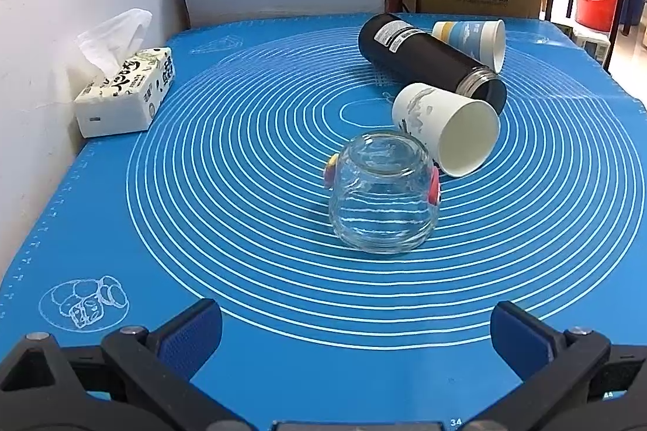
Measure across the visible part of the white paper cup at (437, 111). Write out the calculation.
Actual span ≈ 9.4 cm
Endpoints: (410, 85), (487, 158)
Span in the image = √((487 - 410)² + (158 - 85)²) = 106 px
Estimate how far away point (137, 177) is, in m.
0.379
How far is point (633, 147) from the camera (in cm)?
40.3
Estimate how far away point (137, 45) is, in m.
0.464
